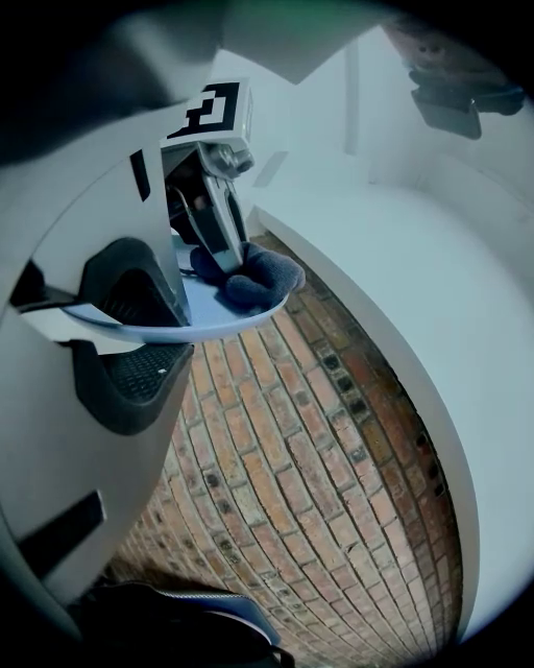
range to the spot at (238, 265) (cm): 15.2
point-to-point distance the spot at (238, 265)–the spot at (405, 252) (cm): 48.4
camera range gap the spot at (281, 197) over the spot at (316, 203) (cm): 7.6
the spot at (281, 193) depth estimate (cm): 58.8
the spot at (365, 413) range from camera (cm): 33.7
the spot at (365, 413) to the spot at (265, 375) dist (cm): 27.9
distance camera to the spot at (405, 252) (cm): 33.0
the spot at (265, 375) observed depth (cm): 41.9
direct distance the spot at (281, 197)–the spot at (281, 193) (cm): 5.0
